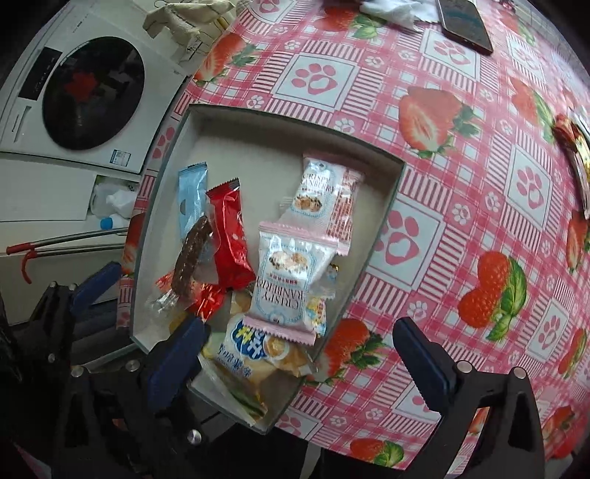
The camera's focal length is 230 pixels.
Q1. How far apart are the shallow white tray at (x=280, y=125) and the white Crispy Cranberry pack at (x=284, y=273) in real space, point to point?
A1. 150 millimetres

Q2. Which is closer: point (x=328, y=437), the white Crispy Cranberry pack at (x=284, y=273)?
A2. The white Crispy Cranberry pack at (x=284, y=273)

Q3. Depth of the shallow white tray at (x=280, y=125) from the viewer?
A3. 211 millimetres

